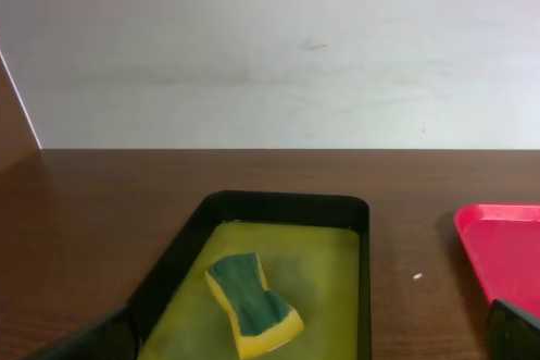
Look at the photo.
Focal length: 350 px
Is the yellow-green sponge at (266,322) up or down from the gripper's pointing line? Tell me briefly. Move the gripper down.
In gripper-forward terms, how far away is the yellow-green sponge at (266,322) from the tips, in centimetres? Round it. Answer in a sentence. The fingertips would come level with the yellow-green sponge at (266,322) after a forward move of 13 centimetres.
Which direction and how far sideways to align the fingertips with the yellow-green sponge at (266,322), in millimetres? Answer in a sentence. The lateral offset of the yellow-green sponge at (266,322) from the gripper fingertips is 36 millimetres left.
